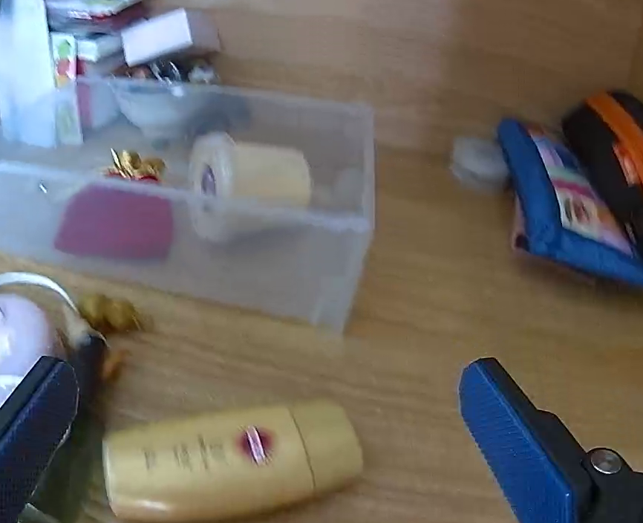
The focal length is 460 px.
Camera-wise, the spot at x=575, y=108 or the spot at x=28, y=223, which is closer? the spot at x=28, y=223
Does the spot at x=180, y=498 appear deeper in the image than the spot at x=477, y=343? no
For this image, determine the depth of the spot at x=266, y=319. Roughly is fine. 258 mm
